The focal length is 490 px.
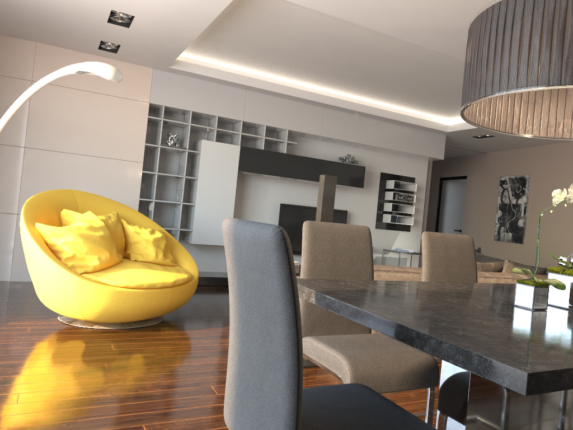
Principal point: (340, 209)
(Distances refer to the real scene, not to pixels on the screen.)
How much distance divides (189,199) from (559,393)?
5422mm

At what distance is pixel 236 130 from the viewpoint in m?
6.40

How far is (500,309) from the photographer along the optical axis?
1514 millimetres

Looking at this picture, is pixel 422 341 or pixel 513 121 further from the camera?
pixel 513 121

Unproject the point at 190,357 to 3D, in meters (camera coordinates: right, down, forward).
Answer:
(-0.97, 0.95, 3.18)

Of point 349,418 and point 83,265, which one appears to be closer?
point 349,418

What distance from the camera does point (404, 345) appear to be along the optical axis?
204cm

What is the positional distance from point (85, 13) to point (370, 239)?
11.3ft

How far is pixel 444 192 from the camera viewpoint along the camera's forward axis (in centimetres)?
1075

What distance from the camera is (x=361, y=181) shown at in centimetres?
722

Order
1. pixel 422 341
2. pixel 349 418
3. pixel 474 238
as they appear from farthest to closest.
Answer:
pixel 474 238 → pixel 349 418 → pixel 422 341

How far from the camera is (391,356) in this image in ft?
6.22

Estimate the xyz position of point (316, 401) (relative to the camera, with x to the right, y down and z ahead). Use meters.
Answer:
(-0.07, 0.52, 1.34)

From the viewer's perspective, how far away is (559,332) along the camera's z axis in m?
1.23

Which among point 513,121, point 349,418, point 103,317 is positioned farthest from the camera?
point 103,317

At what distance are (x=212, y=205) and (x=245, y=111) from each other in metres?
1.27

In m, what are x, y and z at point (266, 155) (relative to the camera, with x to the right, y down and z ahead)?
(-0.98, -0.72, 6.45)

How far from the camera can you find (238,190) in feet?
21.9

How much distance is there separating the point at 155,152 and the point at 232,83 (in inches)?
49.2

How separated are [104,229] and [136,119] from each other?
7.22 ft

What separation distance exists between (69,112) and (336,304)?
503 cm

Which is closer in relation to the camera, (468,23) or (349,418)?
(349,418)

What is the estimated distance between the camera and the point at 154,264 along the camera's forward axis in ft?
13.7
